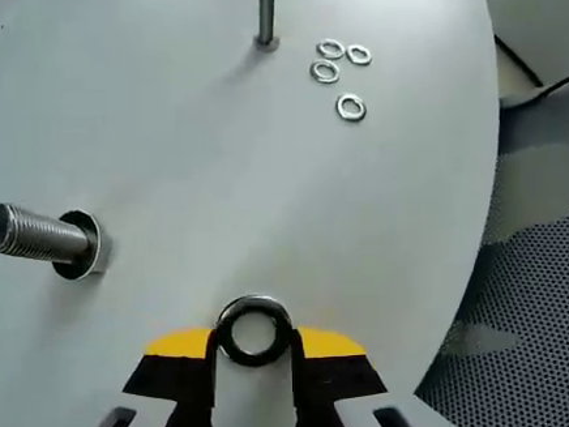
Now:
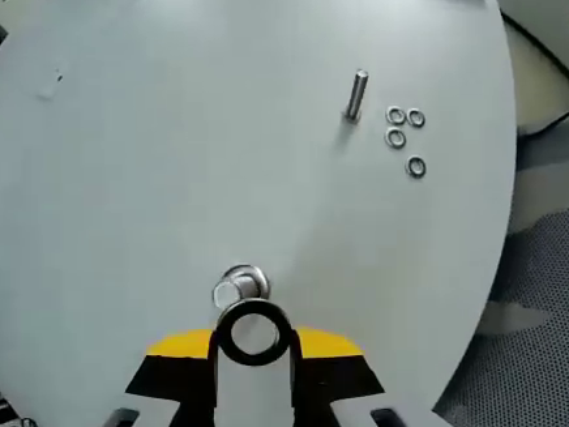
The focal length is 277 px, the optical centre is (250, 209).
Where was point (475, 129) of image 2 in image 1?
[444, 84]
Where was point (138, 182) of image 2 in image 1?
[20, 118]
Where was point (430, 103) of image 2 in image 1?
[381, 45]
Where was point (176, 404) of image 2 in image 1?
on the gripper
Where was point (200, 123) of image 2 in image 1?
[92, 55]
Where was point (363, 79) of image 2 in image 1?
out of view
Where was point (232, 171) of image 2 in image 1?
[104, 102]
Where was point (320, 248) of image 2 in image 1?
[185, 202]
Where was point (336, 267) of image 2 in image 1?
[204, 232]
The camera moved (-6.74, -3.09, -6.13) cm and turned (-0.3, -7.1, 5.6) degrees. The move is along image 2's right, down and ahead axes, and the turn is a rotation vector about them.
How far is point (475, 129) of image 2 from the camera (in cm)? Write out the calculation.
Same point in image 1: (444, 84)
Lens distortion: too large to triangulate
Depth by eye ≈ 19.6 cm
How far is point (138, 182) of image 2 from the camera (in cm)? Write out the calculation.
Same point in image 1: (20, 118)
Lens distortion: too large to triangulate
Depth by eye ≈ 23.7 cm
